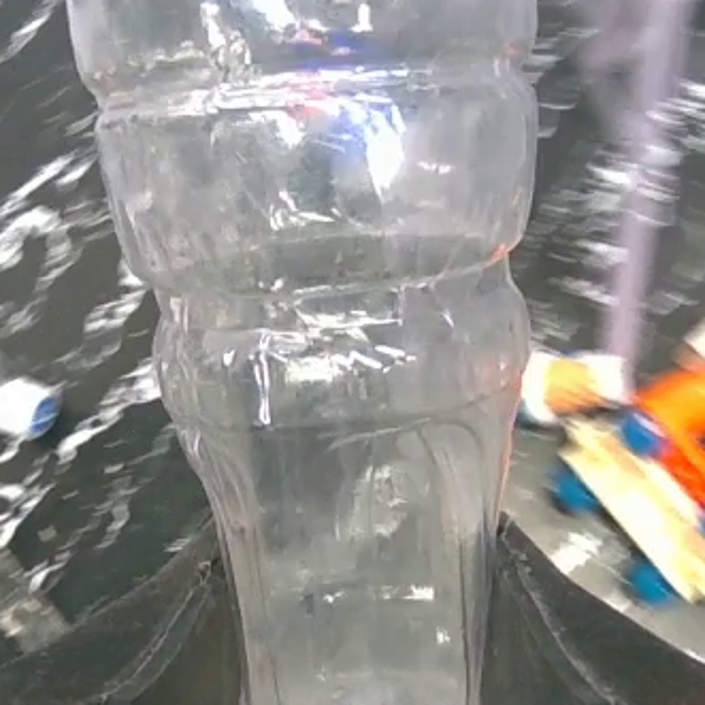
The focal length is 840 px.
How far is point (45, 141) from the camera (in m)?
0.56
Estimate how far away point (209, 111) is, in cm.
9.8
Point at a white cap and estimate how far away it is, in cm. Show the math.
Pixel: (24, 407)
Edges: (18, 435), (29, 380)
Span in pixels = sqrt((29 - 18)^2 + (435 - 380)^2) = 56 px
Physical span: about 3.2 cm
Distance = focal length * physical span / span in pixels = 840 * 3.2 / 56 = 48.0 cm
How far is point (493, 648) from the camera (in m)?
0.12
